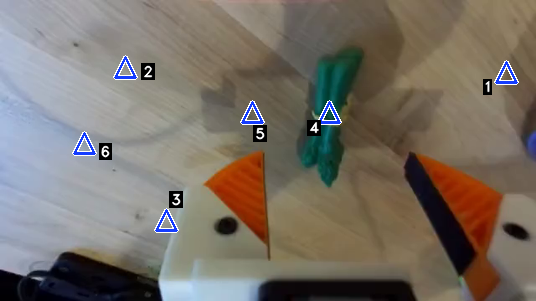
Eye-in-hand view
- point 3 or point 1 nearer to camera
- Point 1 is the nearer one.
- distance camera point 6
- About 24 cm.
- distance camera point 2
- Roughly 20 cm from the viewpoint.
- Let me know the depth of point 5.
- 23 cm from the camera.
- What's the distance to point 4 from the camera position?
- Close to 21 cm.
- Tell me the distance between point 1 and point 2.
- 27 cm
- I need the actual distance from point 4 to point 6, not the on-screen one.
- Straight line: 19 cm.
